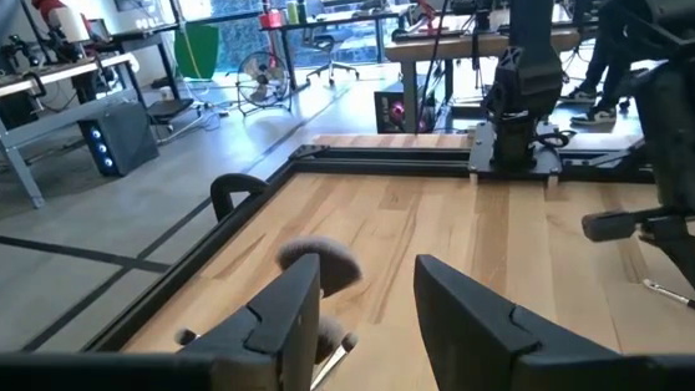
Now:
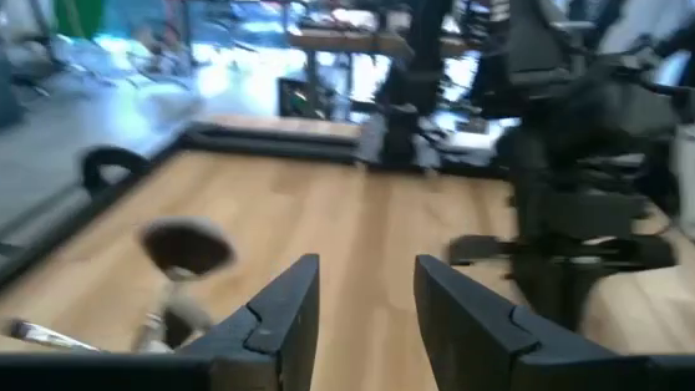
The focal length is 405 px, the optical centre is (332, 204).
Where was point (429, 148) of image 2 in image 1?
[547, 153]
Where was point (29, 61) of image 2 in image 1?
[158, 102]
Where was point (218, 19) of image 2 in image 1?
[315, 43]
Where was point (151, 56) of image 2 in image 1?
[258, 85]
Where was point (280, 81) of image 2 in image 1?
[377, 95]
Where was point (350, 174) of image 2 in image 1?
[463, 188]
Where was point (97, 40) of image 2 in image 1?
[211, 76]
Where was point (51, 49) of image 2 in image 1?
[176, 89]
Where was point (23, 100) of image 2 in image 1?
[158, 136]
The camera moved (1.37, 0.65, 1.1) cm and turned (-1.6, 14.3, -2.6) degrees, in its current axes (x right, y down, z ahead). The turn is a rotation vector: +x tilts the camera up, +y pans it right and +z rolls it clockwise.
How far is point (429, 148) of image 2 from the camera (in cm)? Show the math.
In image 1: (547, 153)
Lens distortion: small
Without the rotation = (547, 153) rotated by (1.6, -14.3, 2.6) degrees = (433, 153)
Disparity in y = 153 − 148 = 5 px, too small to triangulate
Estimated depth ≈ 64.6 cm
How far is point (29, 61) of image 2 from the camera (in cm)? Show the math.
In image 1: (158, 102)
Lens distortion: small
Without the rotation = (158, 102) rotated by (1.6, -14.3, 2.6) degrees = (25, 61)
Disparity in x = 25 − 29 = -4 px, too small to triangulate
Estimated depth ≈ 384.5 cm
